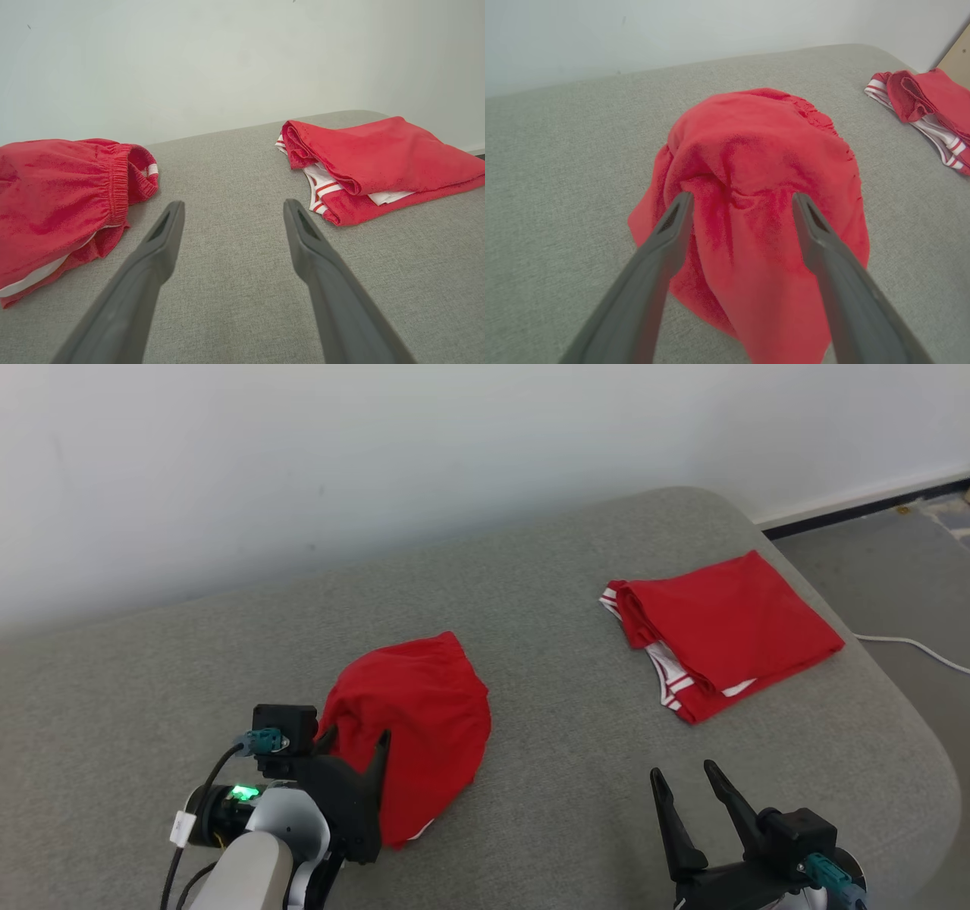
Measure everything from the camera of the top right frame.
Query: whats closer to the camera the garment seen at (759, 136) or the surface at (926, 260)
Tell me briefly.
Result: The garment seen at (759, 136), by the look of it.
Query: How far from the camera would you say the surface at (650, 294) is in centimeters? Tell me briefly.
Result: It's about 6.7 centimeters away.
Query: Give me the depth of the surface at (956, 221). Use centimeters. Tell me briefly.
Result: The depth is 25.1 centimeters.
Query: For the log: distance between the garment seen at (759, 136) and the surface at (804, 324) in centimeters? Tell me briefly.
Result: roughly 9.3 centimeters
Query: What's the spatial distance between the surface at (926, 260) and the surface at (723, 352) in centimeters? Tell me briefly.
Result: 19.7 centimeters or so.
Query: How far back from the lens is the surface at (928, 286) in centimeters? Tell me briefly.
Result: Approximately 20.5 centimeters.
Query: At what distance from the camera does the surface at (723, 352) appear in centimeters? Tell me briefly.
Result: Around 15.3 centimeters.
